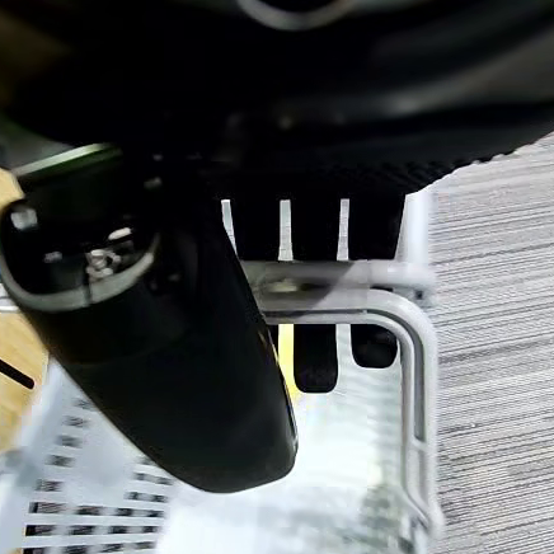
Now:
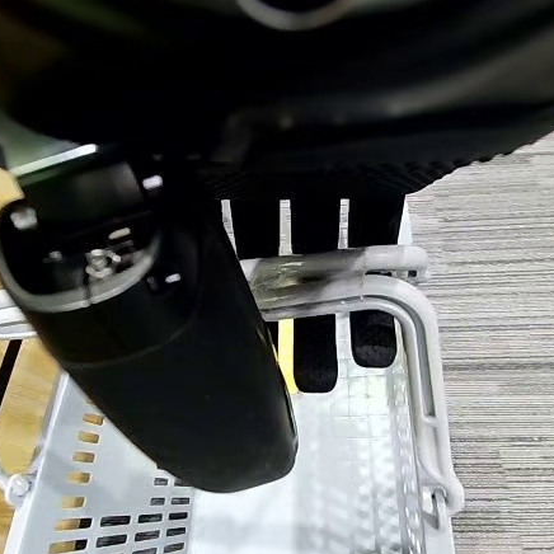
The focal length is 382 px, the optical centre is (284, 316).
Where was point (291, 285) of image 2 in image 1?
moved
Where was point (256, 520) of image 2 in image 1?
out of view
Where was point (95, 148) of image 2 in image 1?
on the gripper
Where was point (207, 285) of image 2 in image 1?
on the gripper
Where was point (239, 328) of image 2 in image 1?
on the gripper
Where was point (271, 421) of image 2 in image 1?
on the gripper
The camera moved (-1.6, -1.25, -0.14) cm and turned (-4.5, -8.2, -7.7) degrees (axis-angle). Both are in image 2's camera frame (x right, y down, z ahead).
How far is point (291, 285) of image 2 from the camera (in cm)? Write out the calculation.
Same point in image 1: it moved, so can't triangulate
Depth ≈ 10.2 cm
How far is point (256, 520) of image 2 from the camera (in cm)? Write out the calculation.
Same point in image 1: out of view, so can't triangulate
Depth ≈ 37.3 cm
